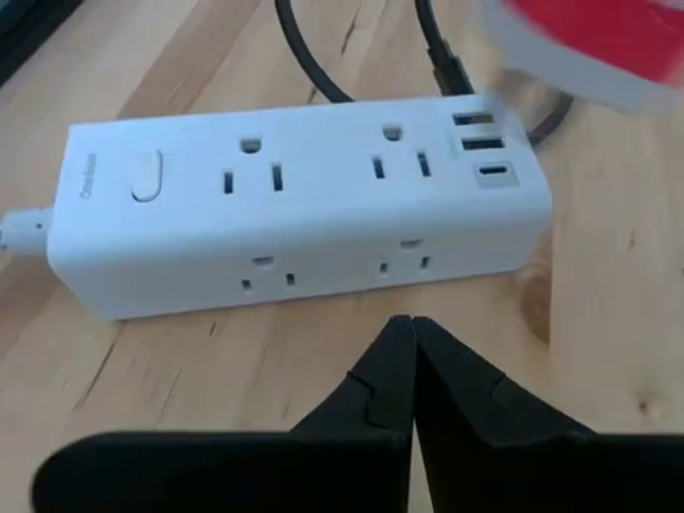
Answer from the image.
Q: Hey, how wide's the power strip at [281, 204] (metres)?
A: roughly 0.05 metres
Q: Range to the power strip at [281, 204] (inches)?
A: roughly 5 inches
